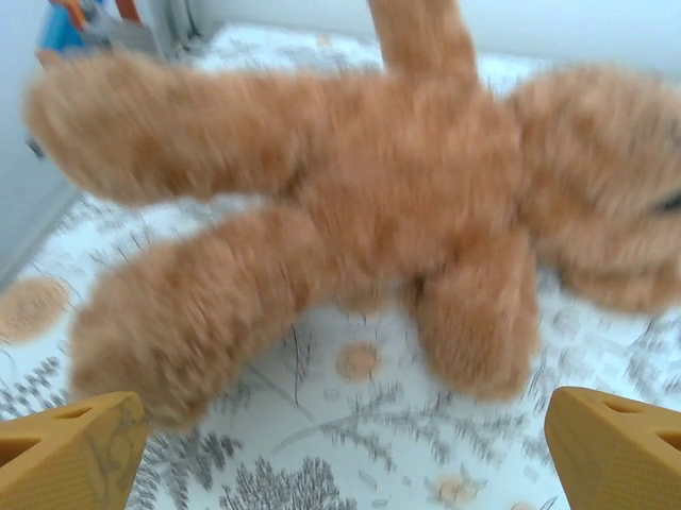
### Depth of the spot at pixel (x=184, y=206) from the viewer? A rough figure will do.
10 inches

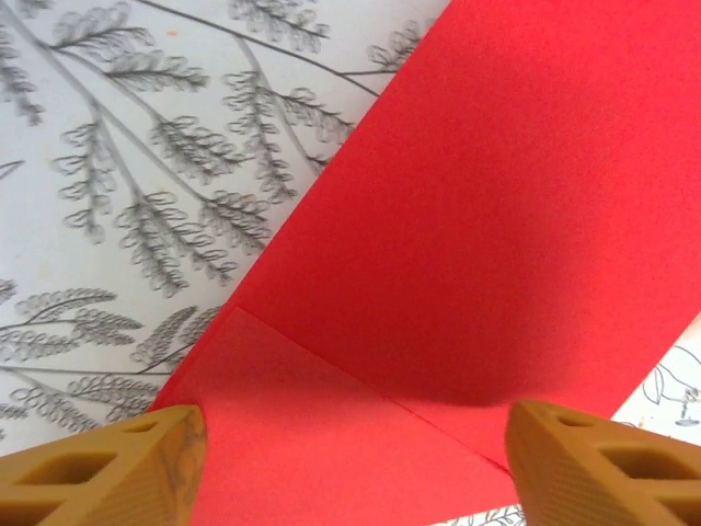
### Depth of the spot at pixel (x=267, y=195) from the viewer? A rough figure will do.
4 inches

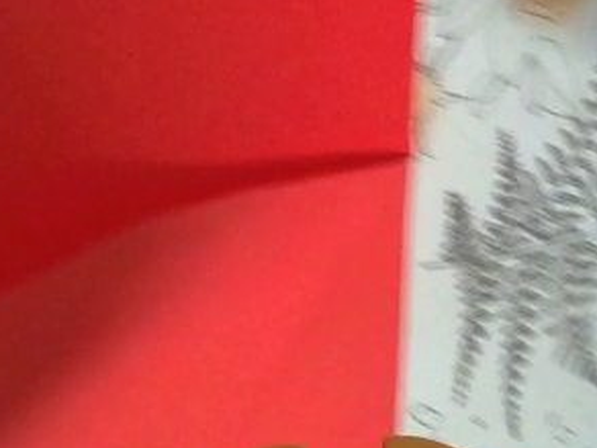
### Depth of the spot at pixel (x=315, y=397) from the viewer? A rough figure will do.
6 inches

